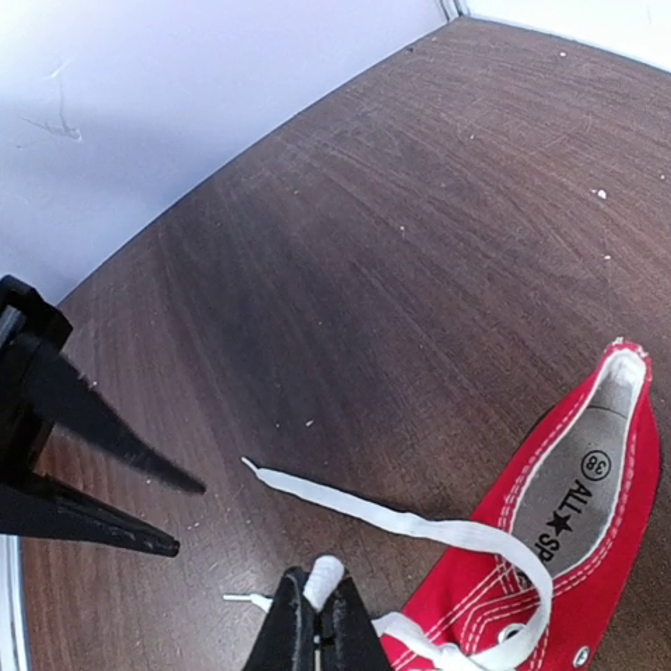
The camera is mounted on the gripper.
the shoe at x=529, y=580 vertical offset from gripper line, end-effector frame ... 0.032 m down.
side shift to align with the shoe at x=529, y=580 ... 0.065 m right.
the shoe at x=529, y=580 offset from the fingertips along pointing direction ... 0.018 m.
